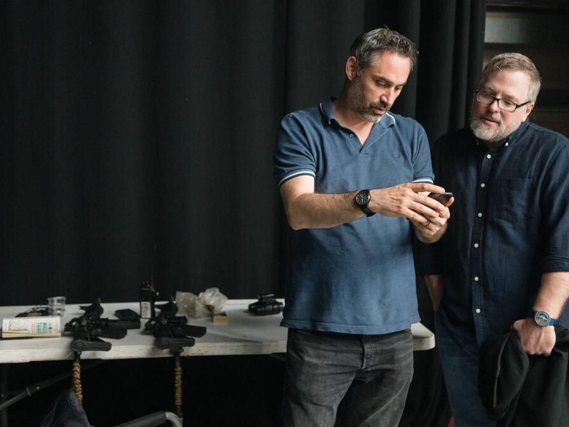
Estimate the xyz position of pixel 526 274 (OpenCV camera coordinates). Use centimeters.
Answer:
(70, 18, 198)

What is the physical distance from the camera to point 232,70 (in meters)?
3.43

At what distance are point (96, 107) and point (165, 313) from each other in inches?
47.4

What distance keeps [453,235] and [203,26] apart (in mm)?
1862

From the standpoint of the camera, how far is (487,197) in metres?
2.03

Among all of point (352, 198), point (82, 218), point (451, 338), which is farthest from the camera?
point (82, 218)

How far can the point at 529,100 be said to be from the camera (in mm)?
1980

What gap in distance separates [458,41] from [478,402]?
6.65ft

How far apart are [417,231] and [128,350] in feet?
3.48

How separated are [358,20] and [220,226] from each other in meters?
1.25

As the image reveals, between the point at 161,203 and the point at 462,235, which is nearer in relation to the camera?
the point at 462,235

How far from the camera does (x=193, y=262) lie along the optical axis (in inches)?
135

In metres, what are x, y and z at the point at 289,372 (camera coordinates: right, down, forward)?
(0.02, 0.46, 1.99)

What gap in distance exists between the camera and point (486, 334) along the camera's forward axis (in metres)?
2.01

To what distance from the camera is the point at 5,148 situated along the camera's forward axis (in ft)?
10.7

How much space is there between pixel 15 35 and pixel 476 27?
2236mm

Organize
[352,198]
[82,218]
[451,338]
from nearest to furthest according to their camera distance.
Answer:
[352,198] → [451,338] → [82,218]

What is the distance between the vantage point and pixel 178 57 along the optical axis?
337 centimetres

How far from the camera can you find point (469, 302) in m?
2.05

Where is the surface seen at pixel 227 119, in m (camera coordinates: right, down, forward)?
(-0.28, -0.47, 3.44)

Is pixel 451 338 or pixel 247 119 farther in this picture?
pixel 247 119

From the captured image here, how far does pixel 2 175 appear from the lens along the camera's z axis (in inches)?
128
